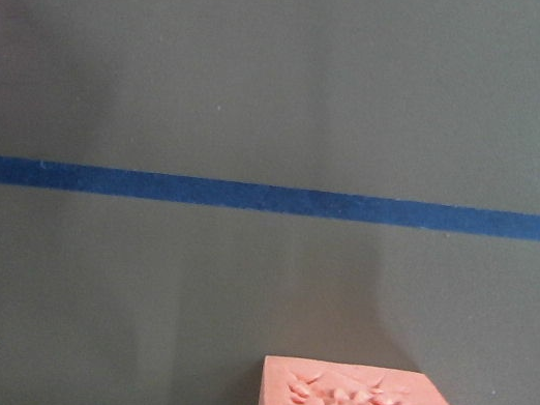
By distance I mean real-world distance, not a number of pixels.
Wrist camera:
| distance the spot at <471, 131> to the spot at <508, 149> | 1.6cm |
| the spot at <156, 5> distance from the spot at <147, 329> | 11.9cm |
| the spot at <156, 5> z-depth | 17.5cm |
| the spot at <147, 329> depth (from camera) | 18.1cm |
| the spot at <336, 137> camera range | 17.8cm |
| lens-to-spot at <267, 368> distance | 17.0cm |
